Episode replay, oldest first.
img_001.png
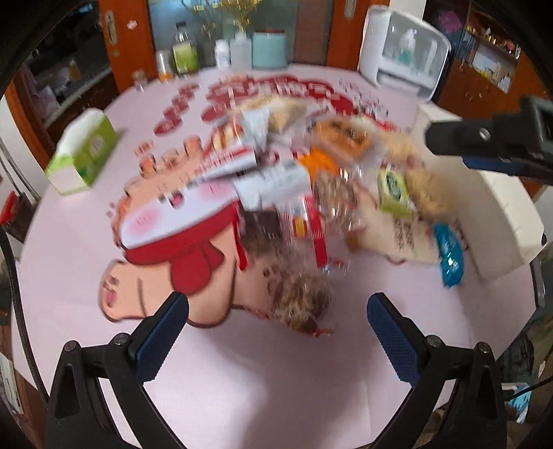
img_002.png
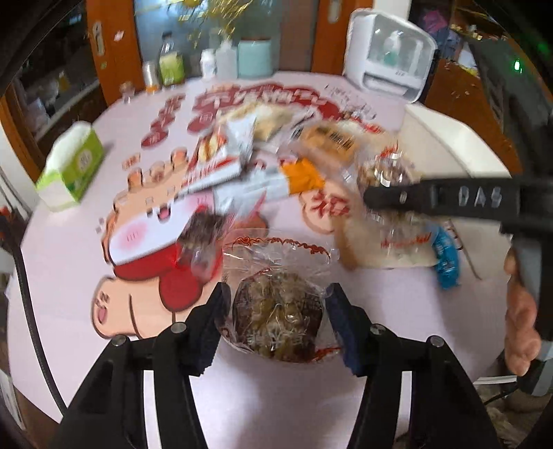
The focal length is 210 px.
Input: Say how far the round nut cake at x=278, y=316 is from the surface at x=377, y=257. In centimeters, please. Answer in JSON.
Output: {"answer_cm": 13.4}
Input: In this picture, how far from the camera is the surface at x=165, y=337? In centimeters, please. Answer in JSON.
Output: {"answer_cm": 6.8}
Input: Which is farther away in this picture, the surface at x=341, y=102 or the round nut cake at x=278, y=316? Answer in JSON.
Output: {"answer": "surface at x=341, y=102"}
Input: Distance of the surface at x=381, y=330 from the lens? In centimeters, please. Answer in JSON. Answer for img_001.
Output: {"answer_cm": 8.9}
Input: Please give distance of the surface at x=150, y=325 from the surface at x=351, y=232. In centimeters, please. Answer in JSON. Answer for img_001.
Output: {"answer_cm": 18.7}
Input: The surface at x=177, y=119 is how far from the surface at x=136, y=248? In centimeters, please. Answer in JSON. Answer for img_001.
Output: {"answer_cm": 27.3}
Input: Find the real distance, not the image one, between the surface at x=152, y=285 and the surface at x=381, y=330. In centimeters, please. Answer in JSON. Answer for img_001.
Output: {"answer_cm": 19.5}
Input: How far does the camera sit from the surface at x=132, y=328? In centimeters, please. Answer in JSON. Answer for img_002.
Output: {"answer_cm": 15.3}
